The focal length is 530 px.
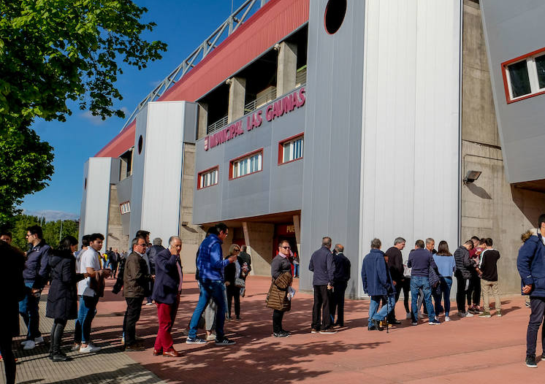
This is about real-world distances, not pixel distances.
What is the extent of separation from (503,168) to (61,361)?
15.0m

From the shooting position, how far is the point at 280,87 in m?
24.8

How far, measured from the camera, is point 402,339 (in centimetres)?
920

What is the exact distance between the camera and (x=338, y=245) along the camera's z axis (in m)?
11.3

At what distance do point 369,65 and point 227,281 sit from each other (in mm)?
9350

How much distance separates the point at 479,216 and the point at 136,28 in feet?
38.6

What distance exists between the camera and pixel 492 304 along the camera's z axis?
49.9 feet

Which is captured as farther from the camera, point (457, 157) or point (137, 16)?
point (457, 157)

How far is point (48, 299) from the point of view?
792 cm

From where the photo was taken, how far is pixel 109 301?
16355mm

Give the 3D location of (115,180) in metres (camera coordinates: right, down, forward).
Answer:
(-16.15, -1.18, 55.18)

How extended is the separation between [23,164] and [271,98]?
13018mm

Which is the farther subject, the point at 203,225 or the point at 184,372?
the point at 203,225

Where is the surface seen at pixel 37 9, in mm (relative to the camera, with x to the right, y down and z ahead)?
(-3683, -2875, 8442)

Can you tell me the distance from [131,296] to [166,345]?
0.92 m

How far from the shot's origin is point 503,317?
11.8 m

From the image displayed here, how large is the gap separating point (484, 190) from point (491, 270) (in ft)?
19.6

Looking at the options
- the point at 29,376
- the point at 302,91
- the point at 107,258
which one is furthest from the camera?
the point at 107,258

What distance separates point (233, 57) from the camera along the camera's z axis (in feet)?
100

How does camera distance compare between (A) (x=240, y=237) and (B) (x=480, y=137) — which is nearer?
(B) (x=480, y=137)

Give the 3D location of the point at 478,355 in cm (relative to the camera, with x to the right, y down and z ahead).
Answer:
(301, 238, 765)

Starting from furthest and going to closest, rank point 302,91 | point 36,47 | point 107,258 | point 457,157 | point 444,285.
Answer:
1. point 107,258
2. point 302,91
3. point 457,157
4. point 444,285
5. point 36,47

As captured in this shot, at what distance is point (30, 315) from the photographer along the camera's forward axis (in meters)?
8.83
